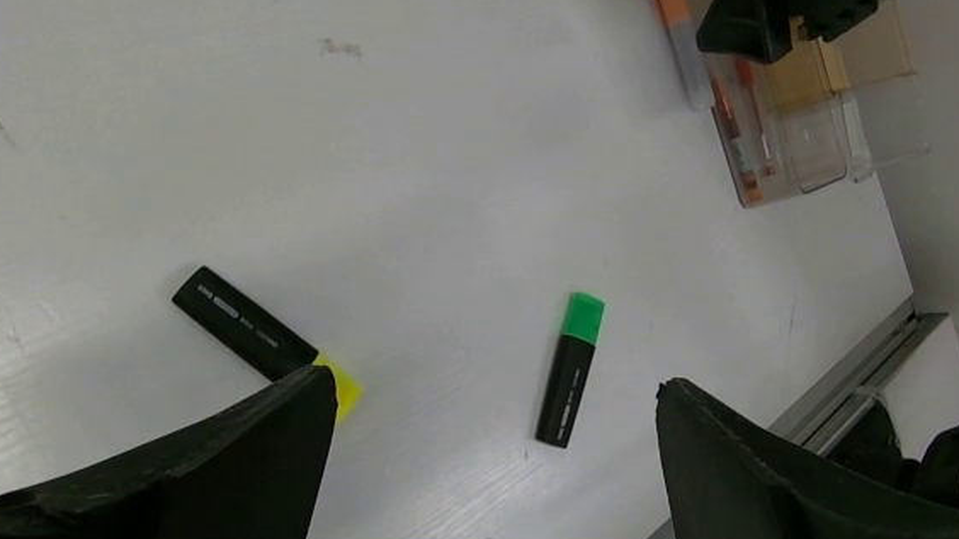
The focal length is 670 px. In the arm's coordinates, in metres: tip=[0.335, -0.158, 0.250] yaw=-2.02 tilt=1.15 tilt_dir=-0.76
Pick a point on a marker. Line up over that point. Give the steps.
Marker: at (577, 340)
Spot straight below the gripper: (251, 408)
Offset right in the image ≈ 0.203 m
Offset up in the image ≈ 0.049 m
Image right, in the arm's axes = (cos(yaw), sin(yaw)) = (cos(-2.02), sin(-2.02)) = (-0.434, -0.901)
Image up, in the arm's axes = (-sin(yaw), cos(yaw)) = (0.901, -0.434)
Move = offset right × image right + offset up × image up = 0.203 × (-0.434, -0.901) + 0.049 × (0.901, -0.434) = (-0.044, -0.204) m
New position = tip + move = (0.335, -0.158) + (-0.044, -0.204) = (0.291, -0.362) m
Length of the move = √((-0.044)² + (-0.204)²) = 0.209 m
Lined up before moving (within 0.02 m)? 0.209 ≥ 0.02, so no
